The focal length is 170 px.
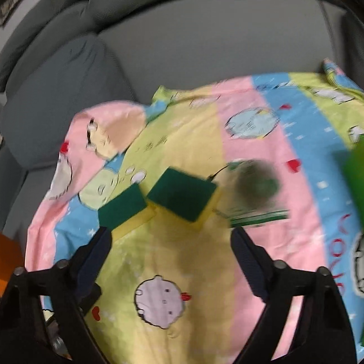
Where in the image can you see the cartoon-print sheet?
[336,238]

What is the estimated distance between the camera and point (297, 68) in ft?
1.137

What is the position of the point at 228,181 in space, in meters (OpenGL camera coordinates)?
(0.068, 0.000, -0.248)

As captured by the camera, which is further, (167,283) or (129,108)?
(129,108)

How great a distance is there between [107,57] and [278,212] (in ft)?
1.636

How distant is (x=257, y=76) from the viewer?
39.2cm

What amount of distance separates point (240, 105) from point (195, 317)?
404 millimetres

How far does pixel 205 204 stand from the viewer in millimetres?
210

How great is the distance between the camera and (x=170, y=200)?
23.4cm

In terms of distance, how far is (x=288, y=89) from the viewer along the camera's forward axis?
0.329 meters

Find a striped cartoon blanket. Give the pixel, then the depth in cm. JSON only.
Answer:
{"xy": [250, 134], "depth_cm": 28.7}

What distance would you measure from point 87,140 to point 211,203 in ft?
1.088

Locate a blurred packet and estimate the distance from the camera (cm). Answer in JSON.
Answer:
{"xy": [254, 193], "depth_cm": 16.9}

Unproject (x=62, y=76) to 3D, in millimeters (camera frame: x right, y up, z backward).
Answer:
(-301, 274, -301)

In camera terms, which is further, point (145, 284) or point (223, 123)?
point (223, 123)

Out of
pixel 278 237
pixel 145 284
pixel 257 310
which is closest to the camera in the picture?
pixel 257 310

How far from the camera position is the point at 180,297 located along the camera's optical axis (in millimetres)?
175

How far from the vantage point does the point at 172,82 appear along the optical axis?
1.530ft

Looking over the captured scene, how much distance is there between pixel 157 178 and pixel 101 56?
357mm

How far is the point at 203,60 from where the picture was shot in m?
0.408

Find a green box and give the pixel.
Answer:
[361, 210]
